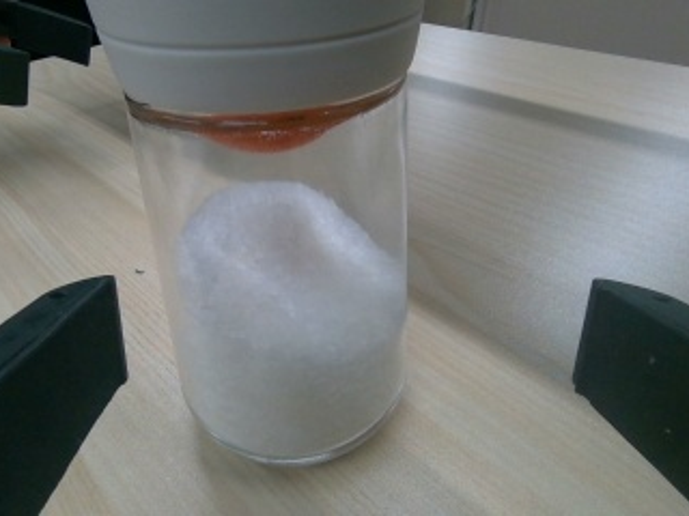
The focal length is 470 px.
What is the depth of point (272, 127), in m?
0.068
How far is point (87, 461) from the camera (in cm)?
13.1
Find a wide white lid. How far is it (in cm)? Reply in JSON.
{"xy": [209, 56], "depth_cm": 5.9}
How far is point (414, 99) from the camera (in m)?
0.319
